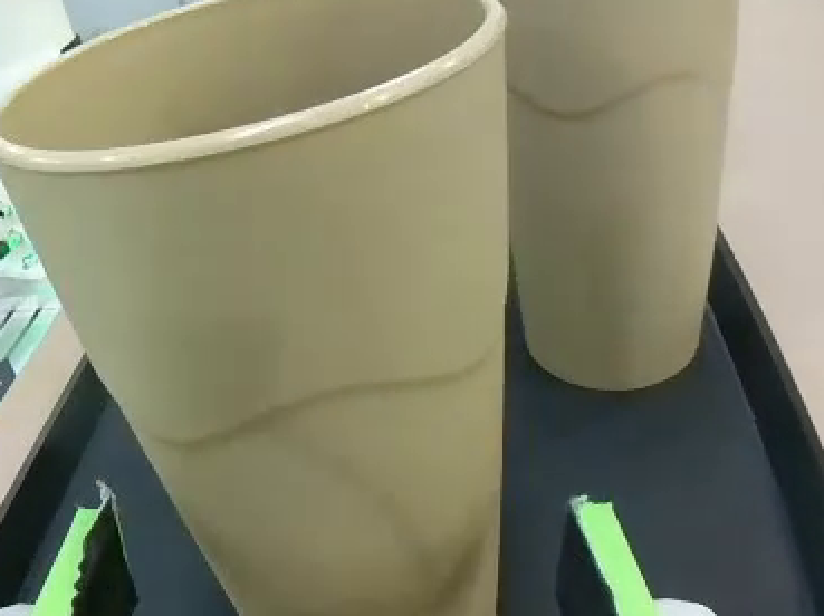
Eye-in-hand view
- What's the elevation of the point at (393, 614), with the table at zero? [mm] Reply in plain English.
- It's 50 mm up.
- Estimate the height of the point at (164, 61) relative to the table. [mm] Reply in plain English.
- Its height is 150 mm.
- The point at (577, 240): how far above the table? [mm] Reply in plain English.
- It's 64 mm up.
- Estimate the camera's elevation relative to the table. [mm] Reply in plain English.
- It's 192 mm up.
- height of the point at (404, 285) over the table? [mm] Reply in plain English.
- It's 131 mm up.
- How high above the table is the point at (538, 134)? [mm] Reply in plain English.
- It's 98 mm up.
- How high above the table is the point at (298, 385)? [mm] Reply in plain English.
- It's 120 mm up.
